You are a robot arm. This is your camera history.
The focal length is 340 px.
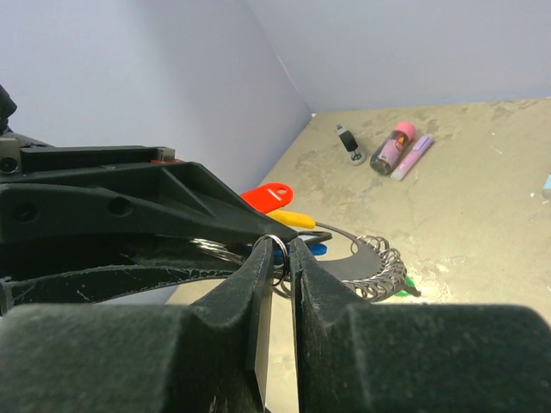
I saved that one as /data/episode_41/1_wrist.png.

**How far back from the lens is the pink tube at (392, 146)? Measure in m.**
By my estimate, the pink tube at (392, 146) is 0.688 m from the camera.

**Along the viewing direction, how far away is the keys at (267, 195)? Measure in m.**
The camera is separated from the keys at (267, 195) by 0.194 m.

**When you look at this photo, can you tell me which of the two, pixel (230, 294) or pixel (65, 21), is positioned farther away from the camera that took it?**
Of pixel (230, 294) and pixel (65, 21), the camera is farther from pixel (65, 21).

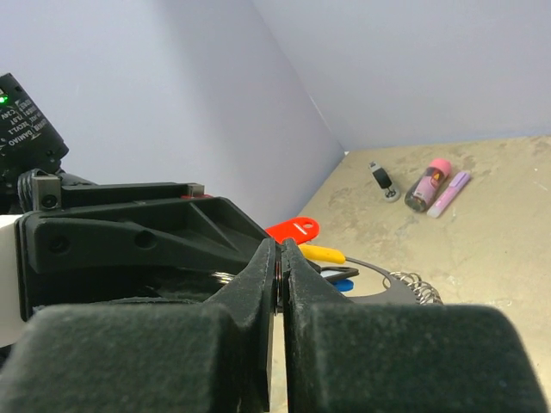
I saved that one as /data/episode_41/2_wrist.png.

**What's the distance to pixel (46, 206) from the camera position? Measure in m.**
Pixel (46, 206) appears at a camera distance of 0.144 m.

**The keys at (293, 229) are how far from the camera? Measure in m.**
The keys at (293, 229) have a depth from the camera of 0.191 m.

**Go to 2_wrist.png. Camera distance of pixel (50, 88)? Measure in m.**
Looking through the camera, pixel (50, 88) is about 0.643 m away.

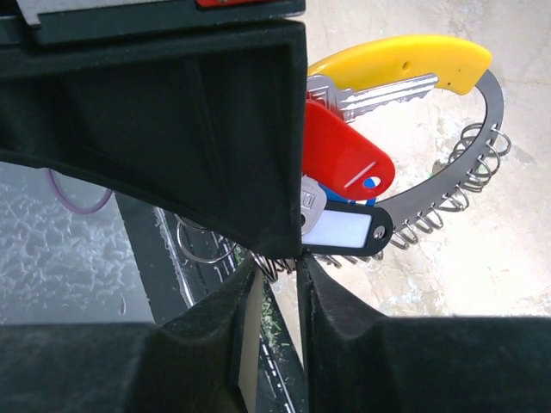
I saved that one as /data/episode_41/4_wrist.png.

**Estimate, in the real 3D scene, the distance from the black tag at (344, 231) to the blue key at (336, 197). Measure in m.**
The actual distance between the black tag at (344, 231) and the blue key at (336, 197) is close to 0.016 m.

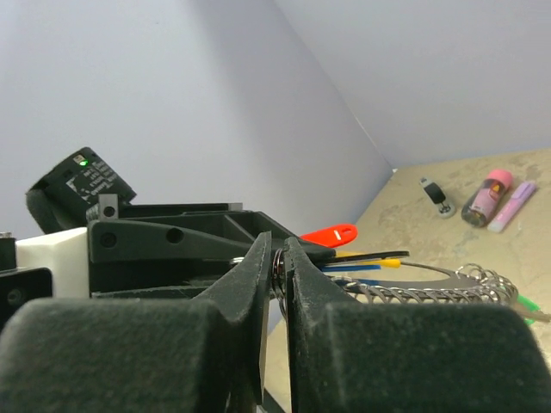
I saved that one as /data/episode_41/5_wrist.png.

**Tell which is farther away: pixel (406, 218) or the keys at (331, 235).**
Comparing how far pixel (406, 218) and the keys at (331, 235) are from the camera, the farther is pixel (406, 218).

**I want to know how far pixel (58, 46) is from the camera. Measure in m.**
Pixel (58, 46) sits 0.662 m from the camera.

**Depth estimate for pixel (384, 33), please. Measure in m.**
Pixel (384, 33) lies at roughly 0.733 m from the camera.

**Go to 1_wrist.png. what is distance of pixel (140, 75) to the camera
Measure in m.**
The distance between the lens and pixel (140, 75) is 0.737 m.

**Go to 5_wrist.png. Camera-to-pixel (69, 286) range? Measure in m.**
From where the picture was taken, pixel (69, 286) is about 0.179 m away.

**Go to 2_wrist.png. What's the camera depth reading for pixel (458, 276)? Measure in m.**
In camera coordinates, pixel (458, 276) has a depth of 0.536 m.

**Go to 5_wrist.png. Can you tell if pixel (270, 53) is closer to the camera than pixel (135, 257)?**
No

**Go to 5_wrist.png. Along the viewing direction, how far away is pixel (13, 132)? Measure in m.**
The camera depth at pixel (13, 132) is 0.631 m.

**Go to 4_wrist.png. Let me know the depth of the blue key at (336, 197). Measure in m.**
Relative to the camera, the blue key at (336, 197) sits at a depth of 0.121 m.

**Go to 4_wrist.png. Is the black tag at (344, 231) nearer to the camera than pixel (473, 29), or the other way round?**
In the comparison between pixel (473, 29) and the black tag at (344, 231), the closer to the camera is the black tag at (344, 231).

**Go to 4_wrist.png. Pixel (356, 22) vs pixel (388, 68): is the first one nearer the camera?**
No

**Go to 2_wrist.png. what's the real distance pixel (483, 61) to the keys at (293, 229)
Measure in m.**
A string stretched from pixel (483, 61) to the keys at (293, 229) would measure 0.637 m.

